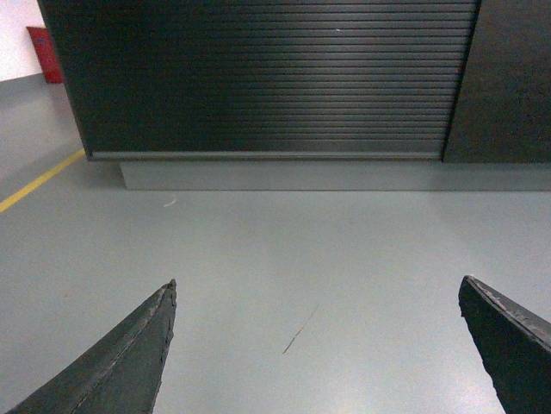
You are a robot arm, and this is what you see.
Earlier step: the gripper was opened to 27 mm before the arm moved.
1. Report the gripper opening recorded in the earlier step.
The gripper was opened to 27 mm.
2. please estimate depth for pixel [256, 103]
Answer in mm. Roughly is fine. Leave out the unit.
1190
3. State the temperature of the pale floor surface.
I can't tell the surface's temperature from a photo.
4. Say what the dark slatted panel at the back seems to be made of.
It seems to be made of metal or hard plastic, though the photo doesn't settle which.
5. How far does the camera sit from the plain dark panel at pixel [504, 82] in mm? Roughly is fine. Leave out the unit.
1103
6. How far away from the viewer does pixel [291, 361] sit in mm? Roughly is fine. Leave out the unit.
742
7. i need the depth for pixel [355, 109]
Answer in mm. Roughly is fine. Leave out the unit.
1191
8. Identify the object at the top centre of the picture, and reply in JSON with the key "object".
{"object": "dark panel with horizontal slats"}
